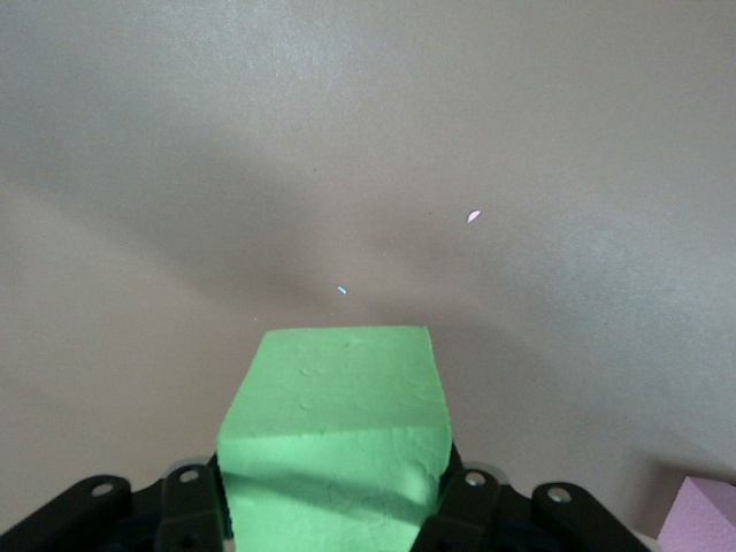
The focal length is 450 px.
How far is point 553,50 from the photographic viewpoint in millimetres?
236

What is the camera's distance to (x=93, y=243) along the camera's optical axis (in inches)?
11.03

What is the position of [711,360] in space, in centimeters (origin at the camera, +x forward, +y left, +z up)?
(28.2, -21.7, -5.1)

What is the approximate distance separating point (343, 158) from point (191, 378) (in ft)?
0.60

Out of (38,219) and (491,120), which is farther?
(38,219)

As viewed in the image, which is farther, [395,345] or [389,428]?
[395,345]

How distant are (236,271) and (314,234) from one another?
56mm

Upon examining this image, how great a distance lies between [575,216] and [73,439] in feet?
1.24

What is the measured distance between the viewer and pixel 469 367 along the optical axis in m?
0.29

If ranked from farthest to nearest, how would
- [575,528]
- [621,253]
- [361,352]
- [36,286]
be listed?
[36,286] → [621,253] → [361,352] → [575,528]

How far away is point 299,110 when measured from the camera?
0.824 feet

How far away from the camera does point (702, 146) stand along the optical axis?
0.806ft

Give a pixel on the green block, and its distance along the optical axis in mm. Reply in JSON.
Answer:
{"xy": [335, 443], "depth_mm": 112}

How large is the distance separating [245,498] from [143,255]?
213mm

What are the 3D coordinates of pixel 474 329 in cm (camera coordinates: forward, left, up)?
(28.4, -6.5, -3.1)

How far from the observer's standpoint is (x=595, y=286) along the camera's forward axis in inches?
10.71

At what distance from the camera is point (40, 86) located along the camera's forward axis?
255 mm

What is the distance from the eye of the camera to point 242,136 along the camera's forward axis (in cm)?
25.7
